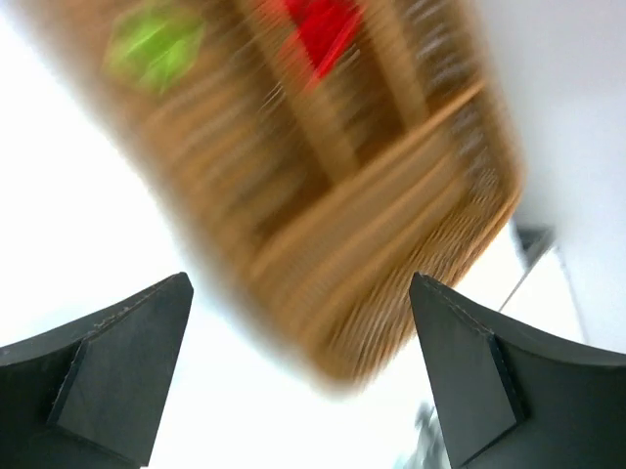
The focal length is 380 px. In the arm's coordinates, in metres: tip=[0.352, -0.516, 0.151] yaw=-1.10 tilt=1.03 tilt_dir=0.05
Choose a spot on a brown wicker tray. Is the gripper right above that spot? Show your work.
Brown wicker tray: pixel (339, 188)
Spot straight below the gripper: (225, 271)
Offset right in the image ≈ 0.077 m
Offset up in the image ≈ 0.052 m
Image right, in the arm's axes = (cos(yaw), sin(yaw)) = (cos(-1.10), sin(-1.10)) = (0.454, -0.891)
Image up, in the arm's axes = (-sin(yaw), cos(yaw)) = (0.891, 0.454)
Move = offset right × image right + offset up × image up = 0.077 × (0.454, -0.891) + 0.052 × (0.891, 0.454) = (0.081, -0.045) m
Goal = tip + move = (0.352, -0.516) + (0.081, -0.045) = (0.433, -0.561) m
Length of the move = √(0.081² + (-0.045)²) = 0.093 m
Lined up (within 0.02 m)? 0.093 ≥ 0.02, so no
